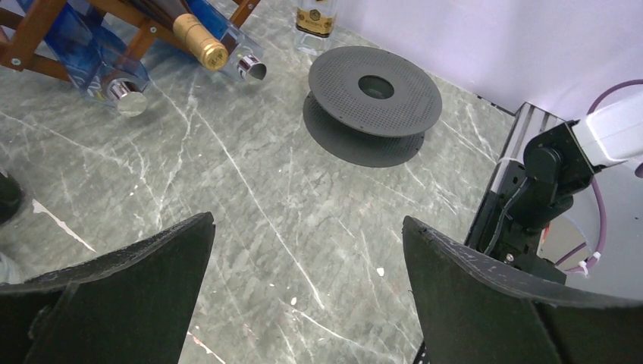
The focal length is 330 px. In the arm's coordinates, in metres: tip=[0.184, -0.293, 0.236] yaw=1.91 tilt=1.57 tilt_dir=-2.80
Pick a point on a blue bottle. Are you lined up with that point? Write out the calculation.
Blue bottle: at (108, 76)
Going straight down, the gripper lands at: (275, 341)
Gap right in the picture ≈ -0.219 m
Gap up in the picture ≈ 0.239 m
Picture right, in the arm's axes = (cos(yaw), sin(yaw)) = (cos(1.91), sin(1.91)) = (-0.333, 0.943)
Picture up, in the arm's axes = (-sin(yaw), cos(yaw)) = (-0.943, -0.333)
Move = gap right · picture right + gap up · picture up = -0.219 · (-0.333, 0.943) + 0.239 · (-0.943, -0.333) = (-0.152, -0.286) m
Goal = tip + move = (0.184, -0.293) + (-0.152, -0.286) = (0.032, -0.579) m
Distance to move = √((-0.152)² + (-0.286)²) = 0.324 m
Lined up (within 0.02 m)? 0.324 ≥ 0.02, so no
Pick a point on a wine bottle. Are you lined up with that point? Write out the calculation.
Wine bottle: at (208, 52)
Going straight down, the gripper lands at: (275, 341)
Gap right in the picture ≈ -0.099 m
Gap up in the picture ≈ 0.222 m
Picture right, in the arm's axes = (cos(yaw), sin(yaw)) = (cos(1.91), sin(1.91)) = (-0.333, 0.943)
Picture up, in the arm's axes = (-sin(yaw), cos(yaw)) = (-0.943, -0.333)
Move = gap right · picture right + gap up · picture up = -0.099 · (-0.333, 0.943) + 0.222 · (-0.943, -0.333) = (-0.176, -0.167) m
Goal = tip + move = (0.184, -0.293) + (-0.176, -0.167) = (0.008, -0.460) m
Distance to move = √((-0.176)² + (-0.167)²) = 0.243 m
Lined up (within 0.02 m)? 0.243 ≥ 0.02, so no
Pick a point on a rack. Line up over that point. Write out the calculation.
Rack: at (19, 57)
Going straight down, the gripper lands at: (275, 341)
Gap right in the picture ≈ -0.316 m
Gap up in the picture ≈ 0.250 m
Picture right, in the arm's axes = (cos(yaw), sin(yaw)) = (cos(1.91), sin(1.91)) = (-0.333, 0.943)
Picture up, in the arm's axes = (-sin(yaw), cos(yaw)) = (-0.943, -0.333)
Move = gap right · picture right + gap up · picture up = -0.316 · (-0.333, 0.943) + 0.250 · (-0.943, -0.333) = (-0.131, -0.381) m
Goal = tip + move = (0.184, -0.293) + (-0.131, -0.381) = (0.053, -0.674) m
Distance to move = √((-0.131)² + (-0.381)²) = 0.403 m
Lined up before moving (within 0.02 m)? 0.403 ≥ 0.02, so no
